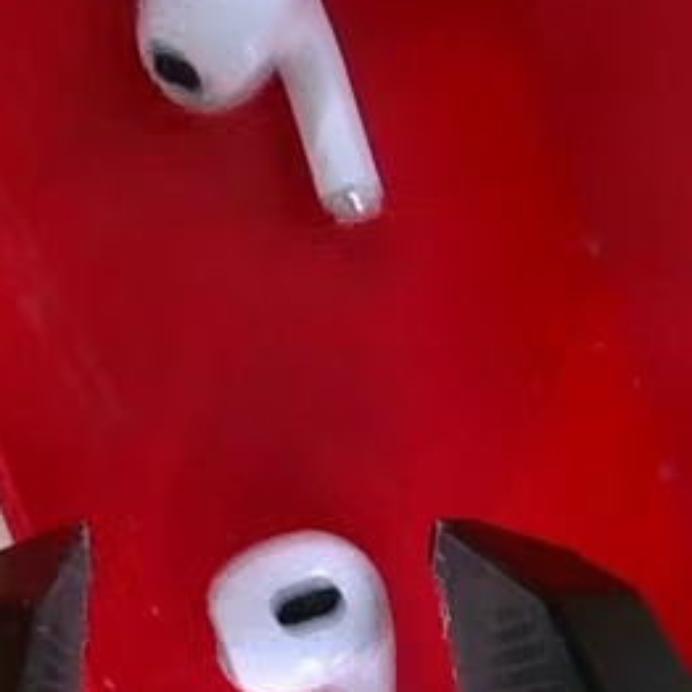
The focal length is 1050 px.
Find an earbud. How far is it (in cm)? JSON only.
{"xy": [231, 3], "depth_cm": 10.3}
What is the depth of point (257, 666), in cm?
11.4
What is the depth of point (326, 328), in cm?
12.3
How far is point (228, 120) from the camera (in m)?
0.119
